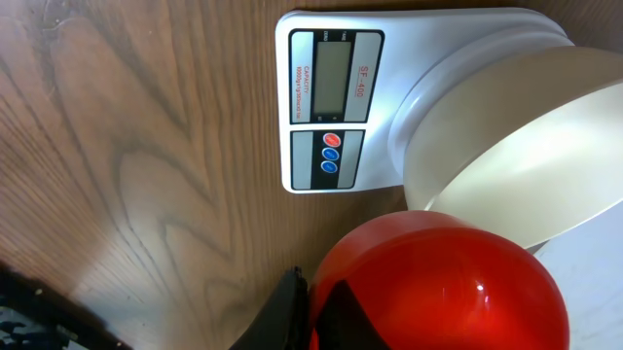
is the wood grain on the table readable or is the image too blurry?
The wood grain shows up clearly enough, though the image is a bit soft overall.

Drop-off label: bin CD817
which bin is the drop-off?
Bin CD817

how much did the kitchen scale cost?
Can't tell from the photo.

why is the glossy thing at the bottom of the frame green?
It's not green, it's red.

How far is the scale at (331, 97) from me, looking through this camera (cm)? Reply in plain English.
Roughly 21.0cm from the viewpoint.

